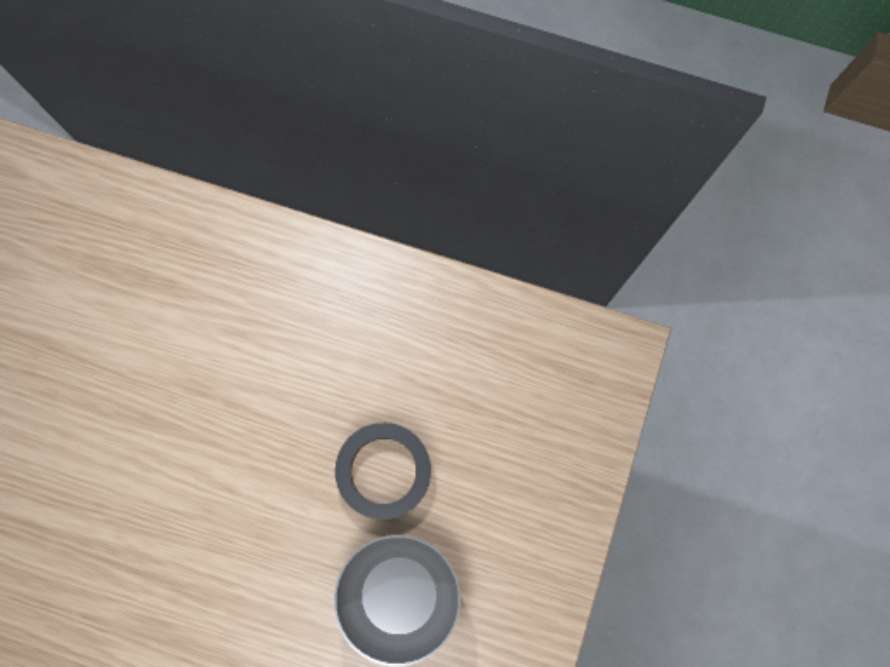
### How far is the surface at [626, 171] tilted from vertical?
0°

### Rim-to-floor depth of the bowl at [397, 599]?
5.0 centimetres

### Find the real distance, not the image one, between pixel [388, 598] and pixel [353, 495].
12.3 centimetres

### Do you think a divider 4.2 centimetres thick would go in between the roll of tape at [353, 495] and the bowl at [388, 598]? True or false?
false

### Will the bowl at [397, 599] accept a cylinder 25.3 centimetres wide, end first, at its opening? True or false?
false

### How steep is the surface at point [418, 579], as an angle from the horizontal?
0°

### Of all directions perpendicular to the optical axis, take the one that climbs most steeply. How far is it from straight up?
79°

